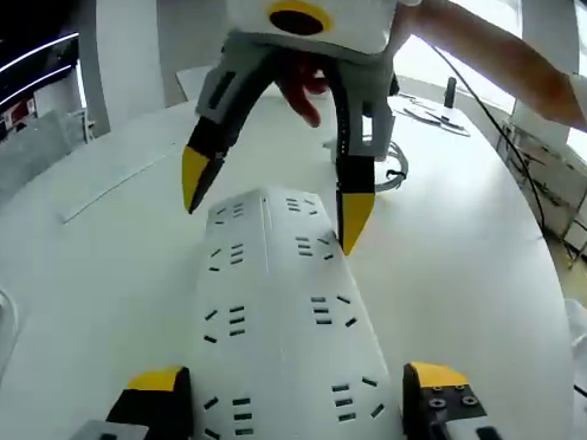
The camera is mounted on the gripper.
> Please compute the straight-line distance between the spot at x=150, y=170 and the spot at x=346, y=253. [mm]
About 322 millimetres.
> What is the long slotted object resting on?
It is resting on a white table.
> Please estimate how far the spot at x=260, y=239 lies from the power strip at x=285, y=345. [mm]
About 70 millimetres.
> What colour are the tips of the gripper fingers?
Yellow and black.
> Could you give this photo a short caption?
A hand-held gripper reaches over a power strip in a bright room.
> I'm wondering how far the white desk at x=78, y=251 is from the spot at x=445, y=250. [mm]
About 366 millimetres.
